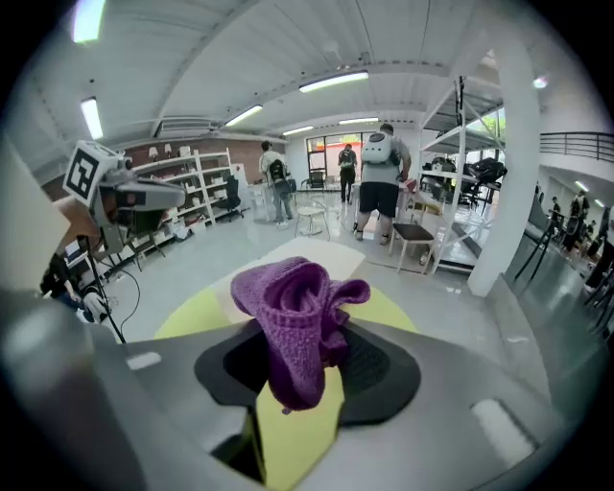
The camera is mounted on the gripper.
**Question:** Estimate how far point [185, 154] lies from point [428, 322] in the physical scene. A rough figure will do. Don't use digits.
**Answer:** seventeen feet

**Question:** Estimate depth: point [428, 322]. A rough figure will do. Don't use digits.
**Answer:** three feet

**Question:** What distance is point [420, 271] from the camera at? A rough figure will do. Don't use digits.
**Answer:** four feet

**Question:** Out of point [331, 118] and point [325, 149], which one is the farther away?
**Answer:** point [325, 149]

